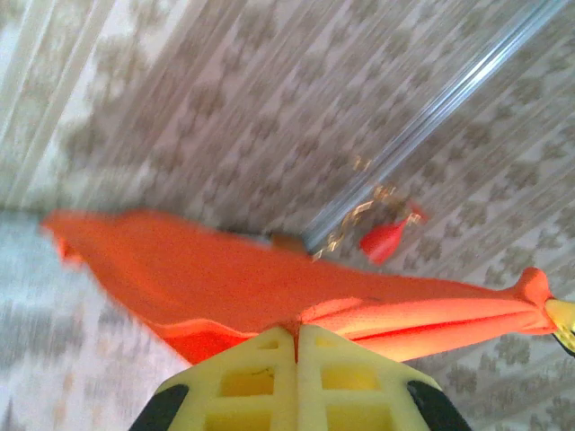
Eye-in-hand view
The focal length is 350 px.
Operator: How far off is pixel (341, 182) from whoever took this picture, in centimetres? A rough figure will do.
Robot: 99
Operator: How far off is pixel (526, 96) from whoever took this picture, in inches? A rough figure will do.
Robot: 31
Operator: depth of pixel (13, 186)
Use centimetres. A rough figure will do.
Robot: 51
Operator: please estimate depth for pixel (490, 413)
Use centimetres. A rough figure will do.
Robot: 76
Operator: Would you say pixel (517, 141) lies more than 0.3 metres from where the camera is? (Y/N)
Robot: Y
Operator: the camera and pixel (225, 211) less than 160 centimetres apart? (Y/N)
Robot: Y
